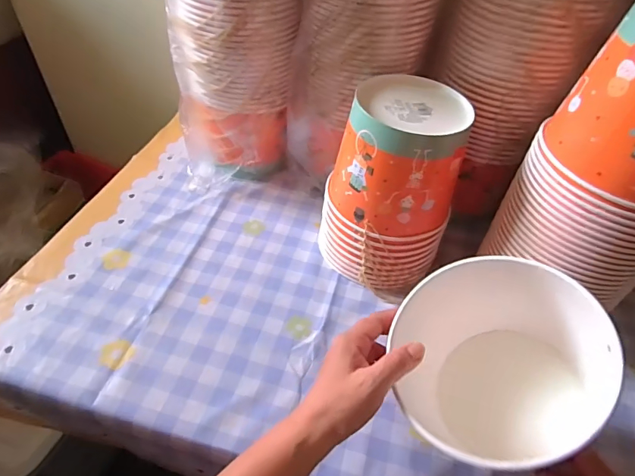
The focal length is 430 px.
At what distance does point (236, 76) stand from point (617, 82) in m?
0.436

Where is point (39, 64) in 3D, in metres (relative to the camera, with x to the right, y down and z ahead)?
(-0.631, -0.393, 0.975)

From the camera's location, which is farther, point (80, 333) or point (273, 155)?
point (273, 155)

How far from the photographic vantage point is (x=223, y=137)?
0.659m

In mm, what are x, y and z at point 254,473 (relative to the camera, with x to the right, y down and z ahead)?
(-48, 178, 325)

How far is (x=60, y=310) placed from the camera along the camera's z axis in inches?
20.29

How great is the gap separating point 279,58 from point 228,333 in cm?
36.7

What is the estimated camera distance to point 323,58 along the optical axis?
547mm

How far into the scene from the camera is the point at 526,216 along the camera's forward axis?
467 millimetres

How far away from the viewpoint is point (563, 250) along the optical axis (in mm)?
437

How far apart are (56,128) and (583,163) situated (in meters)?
1.123

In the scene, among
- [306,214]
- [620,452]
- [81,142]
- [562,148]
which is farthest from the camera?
[81,142]

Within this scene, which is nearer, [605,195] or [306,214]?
[605,195]

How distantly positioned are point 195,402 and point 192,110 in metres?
0.401

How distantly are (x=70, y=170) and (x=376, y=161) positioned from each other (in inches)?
38.04

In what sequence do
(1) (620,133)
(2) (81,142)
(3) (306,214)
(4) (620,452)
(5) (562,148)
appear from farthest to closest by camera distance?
1. (2) (81,142)
2. (3) (306,214)
3. (4) (620,452)
4. (5) (562,148)
5. (1) (620,133)

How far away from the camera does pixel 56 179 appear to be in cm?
94.0

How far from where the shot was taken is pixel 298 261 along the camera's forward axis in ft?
1.981

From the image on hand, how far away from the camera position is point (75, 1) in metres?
1.000

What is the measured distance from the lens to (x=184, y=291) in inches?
21.71

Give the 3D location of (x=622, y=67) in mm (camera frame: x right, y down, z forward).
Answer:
(249, -139, 350)

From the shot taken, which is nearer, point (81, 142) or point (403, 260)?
point (403, 260)

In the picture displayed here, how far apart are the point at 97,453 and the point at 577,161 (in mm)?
1168
